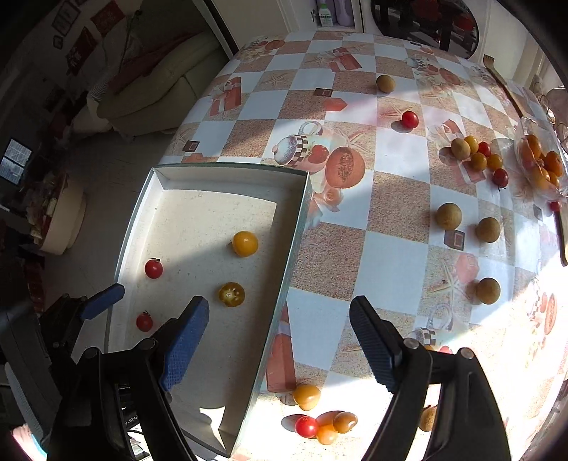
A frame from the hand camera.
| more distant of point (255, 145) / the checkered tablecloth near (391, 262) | point (255, 145) |
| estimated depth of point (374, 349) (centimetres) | 7.7 |
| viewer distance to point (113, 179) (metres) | 1.330 |
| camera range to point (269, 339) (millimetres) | 160 |
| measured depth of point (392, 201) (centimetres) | 18.8 |
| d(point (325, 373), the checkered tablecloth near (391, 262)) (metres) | 0.115 |
